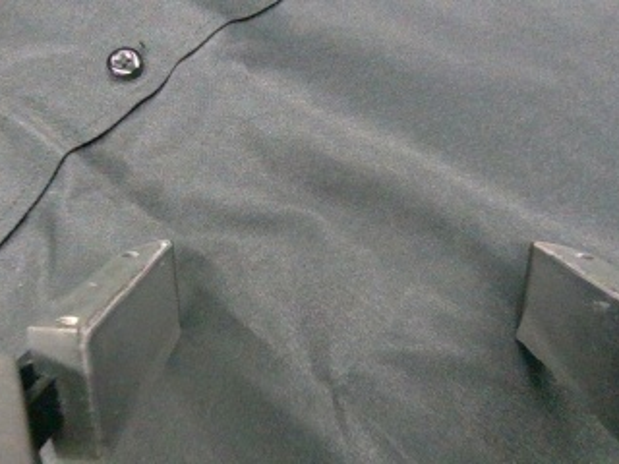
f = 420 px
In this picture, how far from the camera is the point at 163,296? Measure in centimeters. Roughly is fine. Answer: 8 centimeters
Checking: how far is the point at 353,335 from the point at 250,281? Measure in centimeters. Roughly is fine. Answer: 3 centimeters
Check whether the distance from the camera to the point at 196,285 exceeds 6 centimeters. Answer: Yep
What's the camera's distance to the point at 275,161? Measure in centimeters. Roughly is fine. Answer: 11 centimeters
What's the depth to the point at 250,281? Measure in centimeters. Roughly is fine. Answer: 10 centimeters
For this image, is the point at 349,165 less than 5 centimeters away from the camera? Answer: Nope
